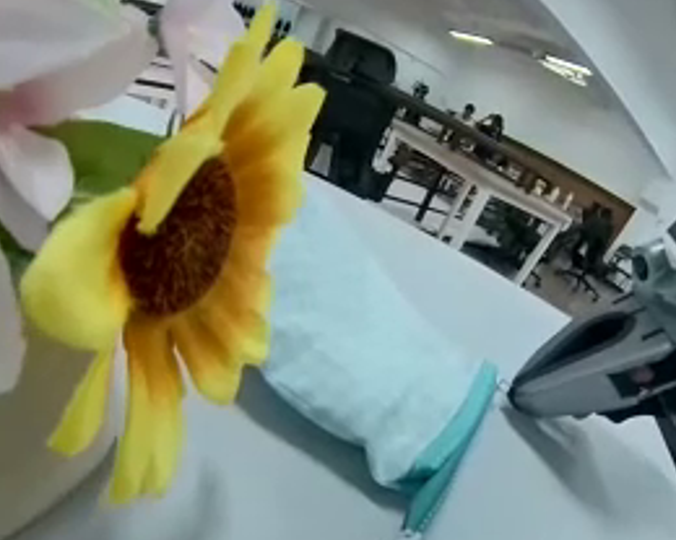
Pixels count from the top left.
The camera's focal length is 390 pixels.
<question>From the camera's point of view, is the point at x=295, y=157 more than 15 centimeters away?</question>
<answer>No</answer>
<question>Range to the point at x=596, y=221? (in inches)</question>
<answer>Estimated at 160.0 inches.</answer>
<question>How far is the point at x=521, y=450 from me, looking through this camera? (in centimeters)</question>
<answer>Somewhere near 20.4 centimeters.</answer>
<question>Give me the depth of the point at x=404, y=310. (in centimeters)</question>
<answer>25.8 centimeters.</answer>
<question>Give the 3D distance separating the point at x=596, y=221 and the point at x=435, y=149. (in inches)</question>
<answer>About 115.1 inches apart.</answer>
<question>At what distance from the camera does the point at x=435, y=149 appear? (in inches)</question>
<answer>About 92.8 inches.</answer>
